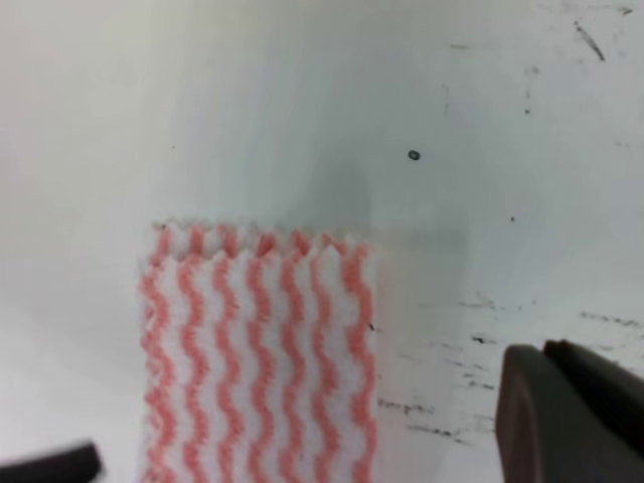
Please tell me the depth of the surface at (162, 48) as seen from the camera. 23.3 centimeters.
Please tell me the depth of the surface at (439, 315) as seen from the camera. 19.9 centimeters.
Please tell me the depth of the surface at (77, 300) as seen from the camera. 25.5 centimeters.
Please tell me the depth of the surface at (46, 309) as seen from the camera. 26.2 centimeters.
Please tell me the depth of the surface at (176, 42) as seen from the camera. 23.1 centimeters.
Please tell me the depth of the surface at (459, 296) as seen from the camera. 19.6 centimeters.
